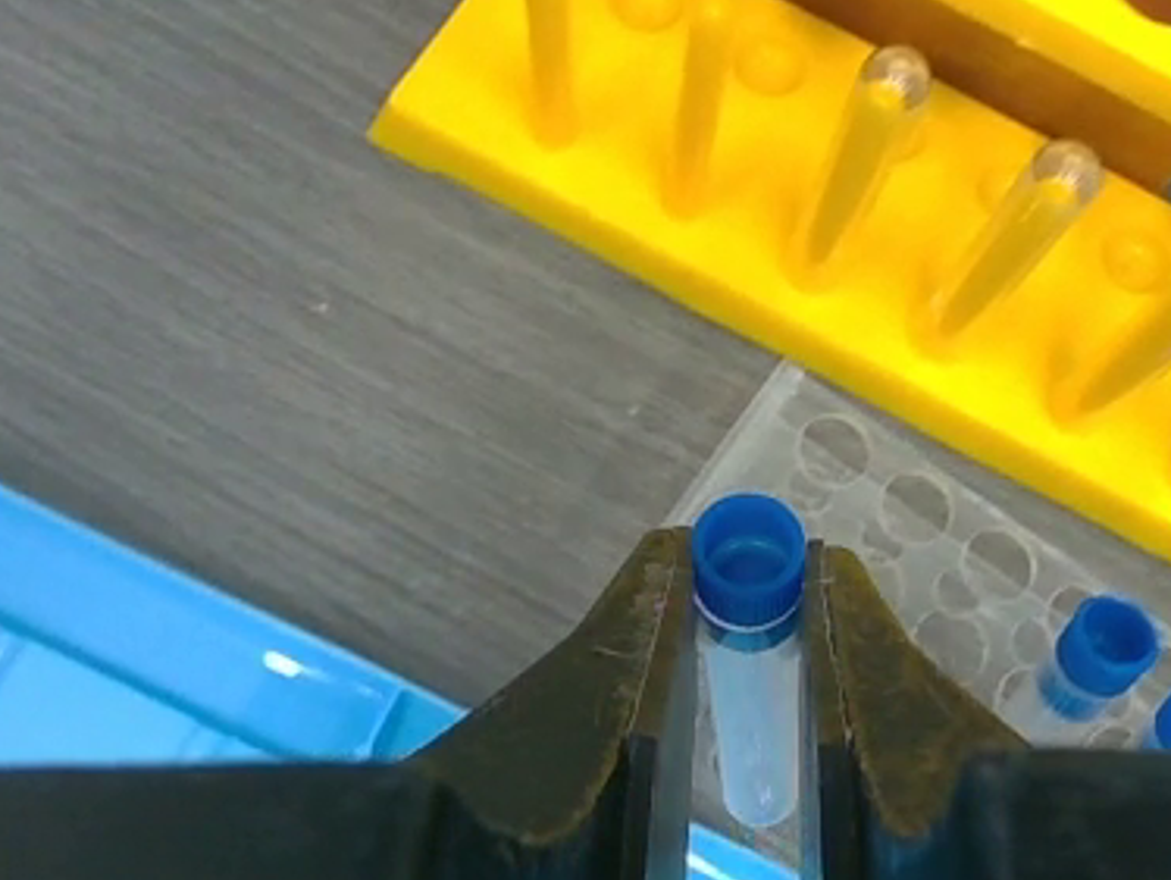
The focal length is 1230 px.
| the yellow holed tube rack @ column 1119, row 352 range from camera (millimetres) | 230 |
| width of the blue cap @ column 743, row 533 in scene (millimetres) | 13 |
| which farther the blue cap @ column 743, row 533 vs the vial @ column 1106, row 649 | vial |
